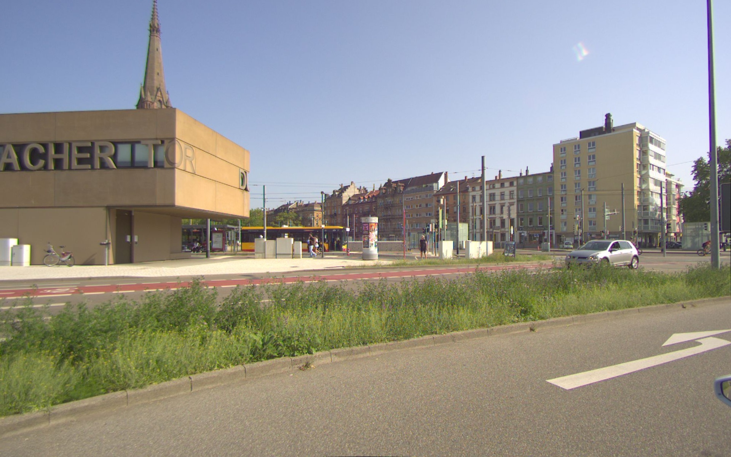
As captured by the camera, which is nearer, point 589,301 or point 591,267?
point 589,301

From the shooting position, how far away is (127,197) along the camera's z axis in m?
18.6

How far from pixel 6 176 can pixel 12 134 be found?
2108mm

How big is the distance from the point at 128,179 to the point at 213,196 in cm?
482

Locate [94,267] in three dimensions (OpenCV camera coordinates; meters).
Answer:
(-11.82, 1.50, 16.22)

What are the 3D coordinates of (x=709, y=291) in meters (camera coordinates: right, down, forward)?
(8.22, 1.39, 9.03)

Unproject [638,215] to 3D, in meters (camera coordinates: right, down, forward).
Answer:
(55.68, -3.10, 77.16)

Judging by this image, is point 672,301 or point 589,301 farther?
point 672,301

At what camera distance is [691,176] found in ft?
242

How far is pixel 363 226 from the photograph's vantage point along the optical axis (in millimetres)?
25360

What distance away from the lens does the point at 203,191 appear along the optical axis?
21.3 metres

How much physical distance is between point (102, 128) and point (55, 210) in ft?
15.3

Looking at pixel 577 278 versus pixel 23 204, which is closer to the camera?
pixel 577 278

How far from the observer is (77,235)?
18.8 meters

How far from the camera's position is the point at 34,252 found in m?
19.0

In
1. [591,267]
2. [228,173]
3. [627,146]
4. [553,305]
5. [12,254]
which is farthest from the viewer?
[627,146]

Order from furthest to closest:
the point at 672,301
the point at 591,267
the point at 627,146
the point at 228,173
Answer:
1. the point at 627,146
2. the point at 228,173
3. the point at 591,267
4. the point at 672,301

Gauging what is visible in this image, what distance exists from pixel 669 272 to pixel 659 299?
2637 mm

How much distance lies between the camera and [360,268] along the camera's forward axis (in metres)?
17.9

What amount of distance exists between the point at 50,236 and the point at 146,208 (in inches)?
175

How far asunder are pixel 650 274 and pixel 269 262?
18.3 meters

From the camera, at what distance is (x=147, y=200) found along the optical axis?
18.4 meters

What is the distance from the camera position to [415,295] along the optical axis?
6522mm
